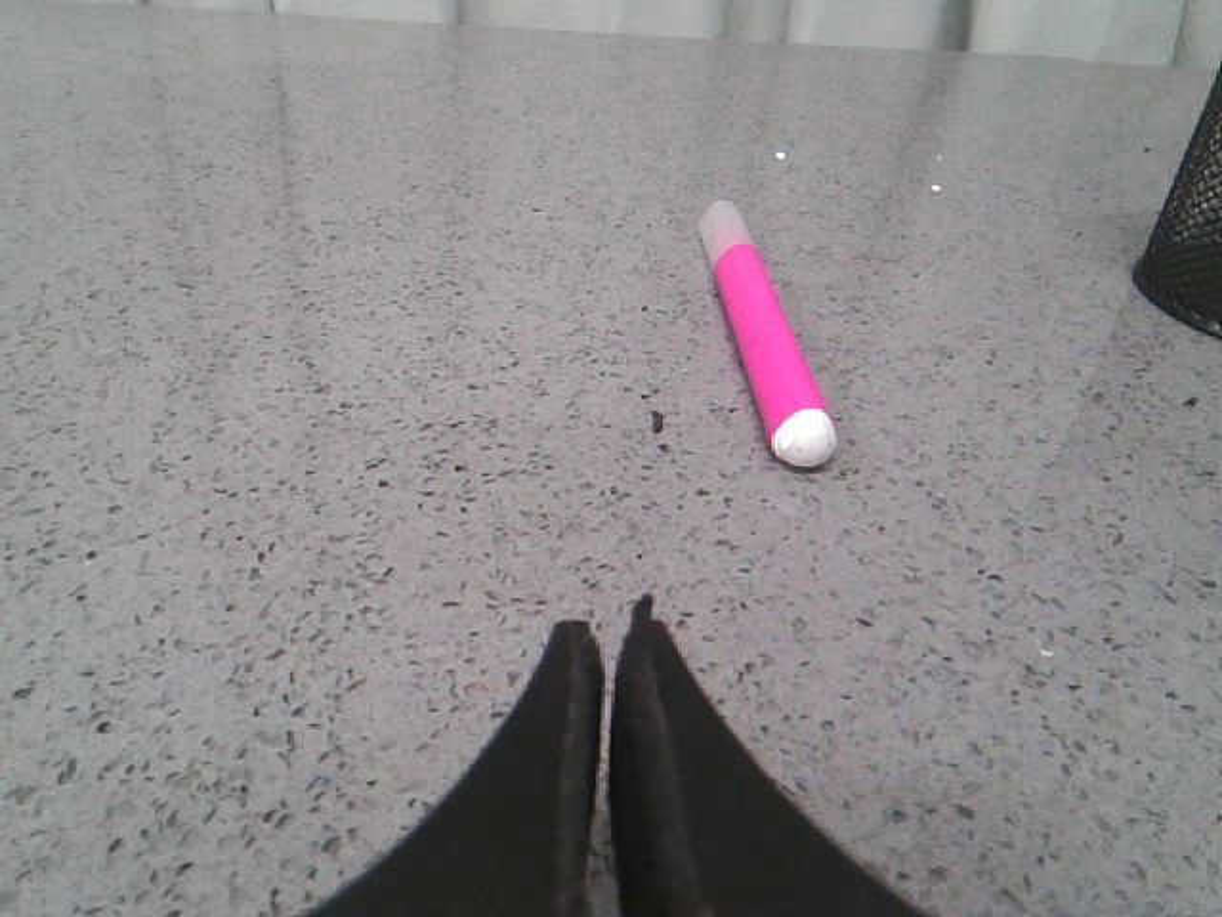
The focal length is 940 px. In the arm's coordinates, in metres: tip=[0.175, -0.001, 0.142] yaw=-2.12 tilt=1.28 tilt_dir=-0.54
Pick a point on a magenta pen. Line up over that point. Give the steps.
Magenta pen: pixel (764, 335)
Going straight down, the gripper lands at: (606, 864)
Error right in the image ≈ 0.041 m
Error up in the image ≈ 0.139 m
Image right, in the arm's axes = (cos(yaw), sin(yaw)) = (cos(-2.12), sin(-2.12)) = (-0.522, -0.853)
Image up, in the arm's axes = (-sin(yaw), cos(yaw)) = (0.853, -0.522)
Move = error right * image right + error up * image up = 0.041 * (-0.522, -0.853) + 0.139 * (0.853, -0.522) = (0.097, -0.108) m
Target = tip + move = (0.175, -0.001) + (0.097, -0.108) = (0.272, -0.109) m
Distance to move = sqrt(0.097^2 + (-0.108)^2) = 0.145 m
Lined up before moving (within 0.02 m)? 0.145 >= 0.02, so no
